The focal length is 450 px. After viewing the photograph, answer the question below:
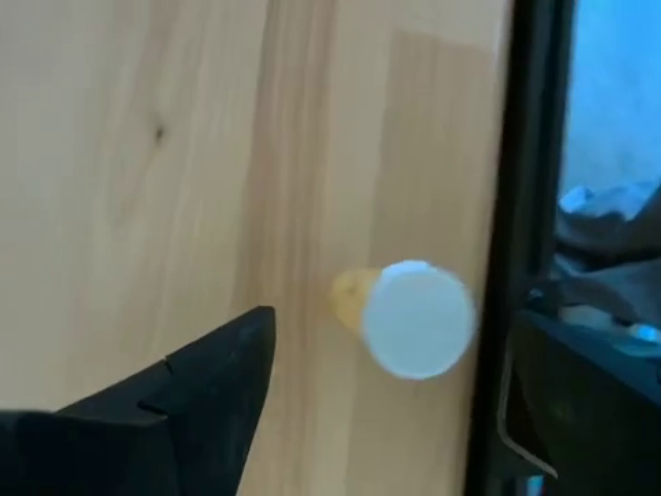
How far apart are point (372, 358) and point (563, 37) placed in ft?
0.522

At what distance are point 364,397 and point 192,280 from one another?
0.252 feet

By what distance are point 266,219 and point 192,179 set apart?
0.094ft

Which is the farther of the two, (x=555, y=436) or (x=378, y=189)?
(x=378, y=189)

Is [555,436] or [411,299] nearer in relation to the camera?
[555,436]

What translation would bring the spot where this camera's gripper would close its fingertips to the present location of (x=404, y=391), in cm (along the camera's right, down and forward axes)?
(1.3, 3.6, 6.3)

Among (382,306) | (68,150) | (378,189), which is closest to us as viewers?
(382,306)

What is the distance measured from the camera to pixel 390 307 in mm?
107

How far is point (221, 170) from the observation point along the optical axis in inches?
6.20

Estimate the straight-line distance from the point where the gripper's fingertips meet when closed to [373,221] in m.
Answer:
0.068

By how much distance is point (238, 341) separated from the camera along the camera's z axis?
0.277ft

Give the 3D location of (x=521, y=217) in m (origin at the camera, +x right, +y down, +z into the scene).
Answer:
(0.079, -0.013, 0.180)

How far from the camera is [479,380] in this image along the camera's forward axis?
17.8 cm

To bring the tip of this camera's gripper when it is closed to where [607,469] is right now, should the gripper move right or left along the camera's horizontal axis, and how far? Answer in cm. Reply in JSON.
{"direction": "right", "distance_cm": 2.9}

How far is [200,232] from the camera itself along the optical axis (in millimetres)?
156

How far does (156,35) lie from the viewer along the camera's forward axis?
0.502ft

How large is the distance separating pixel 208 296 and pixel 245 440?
0.076 metres

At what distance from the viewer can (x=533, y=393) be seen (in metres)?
0.091

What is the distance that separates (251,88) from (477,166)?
0.306ft

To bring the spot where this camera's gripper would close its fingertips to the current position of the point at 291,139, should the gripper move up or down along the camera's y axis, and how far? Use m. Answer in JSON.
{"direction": "up", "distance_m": 0.059}

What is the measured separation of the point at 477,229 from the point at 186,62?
12.5cm

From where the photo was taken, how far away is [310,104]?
16.5cm

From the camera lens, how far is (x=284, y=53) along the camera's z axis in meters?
0.163

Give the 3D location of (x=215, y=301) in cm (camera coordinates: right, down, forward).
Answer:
(-4.0, 1.8, 15.7)

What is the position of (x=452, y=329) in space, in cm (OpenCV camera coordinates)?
(3.0, 2.0, 10.9)

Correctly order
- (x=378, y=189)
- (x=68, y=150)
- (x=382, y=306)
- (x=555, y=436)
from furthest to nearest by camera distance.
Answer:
1. (x=378, y=189)
2. (x=68, y=150)
3. (x=382, y=306)
4. (x=555, y=436)
